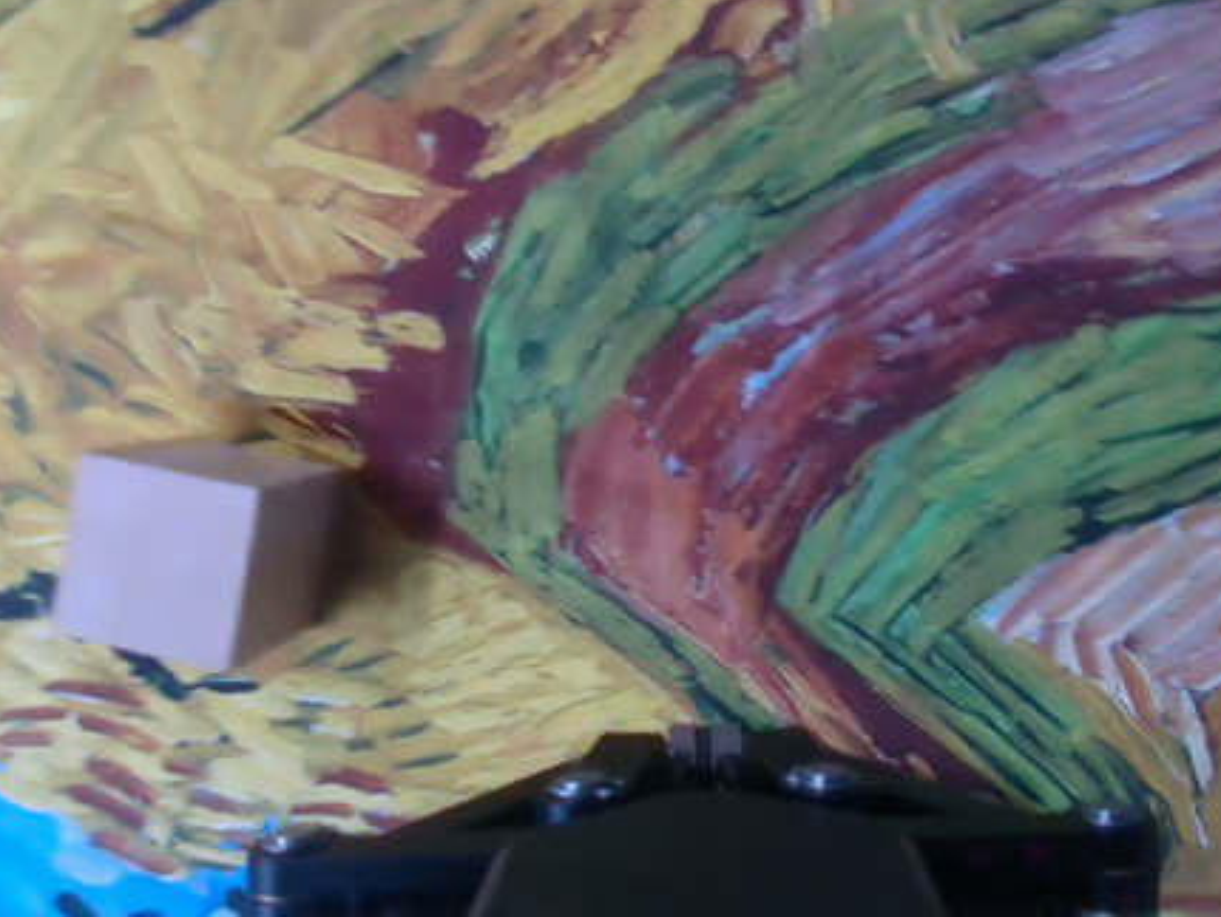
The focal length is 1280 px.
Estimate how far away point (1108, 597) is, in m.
0.42
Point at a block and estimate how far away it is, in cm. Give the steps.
Position in the image: (197, 518)
Edges: (70, 531), (322, 573)
Span in the image = sqrt((322 - 70)^2 + (573 - 531)^2) = 255 px
Real span ≈ 7.9 cm
Depth = focal length * real span / span in the image = 1280 * 7.9 / 255 = 39.7 cm
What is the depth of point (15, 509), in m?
0.46
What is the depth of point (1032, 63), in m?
0.42
